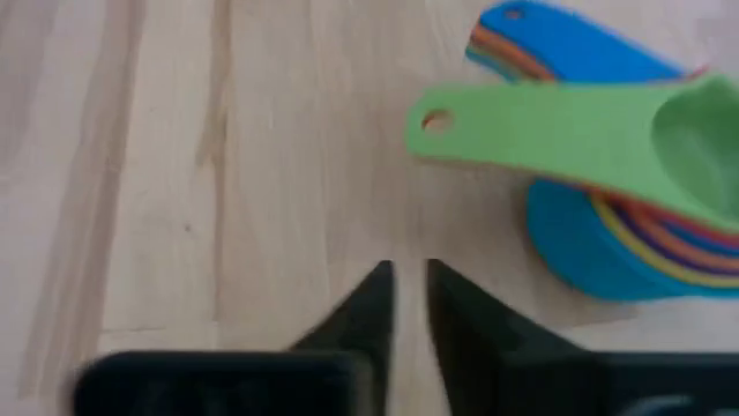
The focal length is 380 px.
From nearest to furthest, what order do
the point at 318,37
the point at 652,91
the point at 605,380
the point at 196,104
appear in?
the point at 605,380 → the point at 652,91 → the point at 196,104 → the point at 318,37

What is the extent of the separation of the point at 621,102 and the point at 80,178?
22.0cm

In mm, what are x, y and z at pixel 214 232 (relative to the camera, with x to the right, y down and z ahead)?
(-70, 10, 166)

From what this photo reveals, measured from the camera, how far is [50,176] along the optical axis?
17.0 cm

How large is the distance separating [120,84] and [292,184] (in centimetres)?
10.5

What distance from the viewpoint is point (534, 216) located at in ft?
0.562

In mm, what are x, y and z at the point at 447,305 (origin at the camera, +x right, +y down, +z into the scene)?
(17, 21, 83)

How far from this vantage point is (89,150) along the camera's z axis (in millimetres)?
176

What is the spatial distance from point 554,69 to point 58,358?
21.5 centimetres

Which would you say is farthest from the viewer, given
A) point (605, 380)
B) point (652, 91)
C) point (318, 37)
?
point (318, 37)

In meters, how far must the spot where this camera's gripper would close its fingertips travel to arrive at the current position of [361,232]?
0.065

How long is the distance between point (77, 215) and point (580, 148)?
200 millimetres

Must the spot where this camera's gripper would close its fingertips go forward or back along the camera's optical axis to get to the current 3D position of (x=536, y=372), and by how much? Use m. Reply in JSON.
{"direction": "back", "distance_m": 0.061}

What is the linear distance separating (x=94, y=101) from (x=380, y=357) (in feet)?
0.663

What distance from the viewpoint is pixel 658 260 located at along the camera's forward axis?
0.398ft

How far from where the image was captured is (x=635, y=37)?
0.231 metres

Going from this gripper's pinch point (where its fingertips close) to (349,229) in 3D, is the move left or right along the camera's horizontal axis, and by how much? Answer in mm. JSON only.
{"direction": "left", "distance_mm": 21}

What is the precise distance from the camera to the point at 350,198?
0.177 m

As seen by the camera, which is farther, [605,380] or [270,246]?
[270,246]

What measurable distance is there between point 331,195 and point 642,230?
0.121 meters

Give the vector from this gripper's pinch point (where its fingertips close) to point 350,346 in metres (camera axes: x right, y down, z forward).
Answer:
(-0.014, 0.003, -0.049)

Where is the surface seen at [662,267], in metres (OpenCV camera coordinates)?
(0.095, 0.018, 0.122)

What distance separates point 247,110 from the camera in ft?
0.624

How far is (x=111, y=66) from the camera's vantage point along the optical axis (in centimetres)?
19.3

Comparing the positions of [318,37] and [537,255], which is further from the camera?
[318,37]

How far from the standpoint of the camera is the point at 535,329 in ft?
0.215

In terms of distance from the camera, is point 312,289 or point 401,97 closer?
point 312,289
